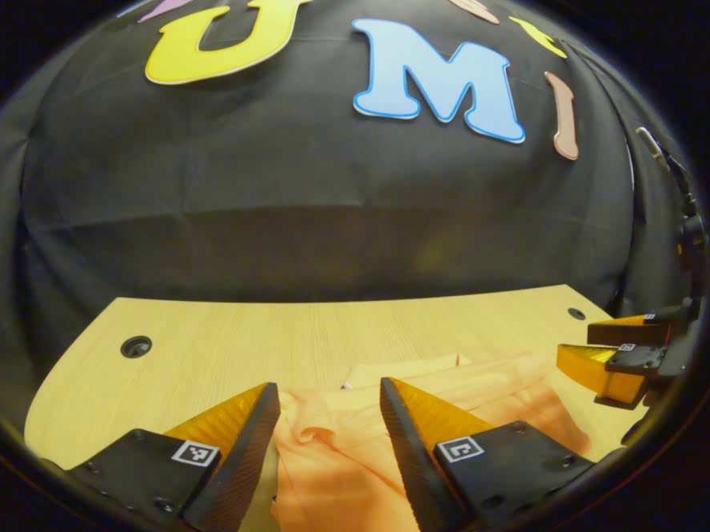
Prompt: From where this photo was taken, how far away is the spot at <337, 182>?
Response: 38.5 centimeters

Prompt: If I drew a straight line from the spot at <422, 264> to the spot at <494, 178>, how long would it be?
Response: 24.0 centimeters

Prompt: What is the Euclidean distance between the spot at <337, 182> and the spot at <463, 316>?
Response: 33.9 centimeters

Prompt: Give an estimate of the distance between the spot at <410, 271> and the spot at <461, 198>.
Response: 18.3 centimeters

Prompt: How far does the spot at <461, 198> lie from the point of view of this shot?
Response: 42.3 centimeters

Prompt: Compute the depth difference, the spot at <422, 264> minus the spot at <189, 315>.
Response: 11.2 centimeters

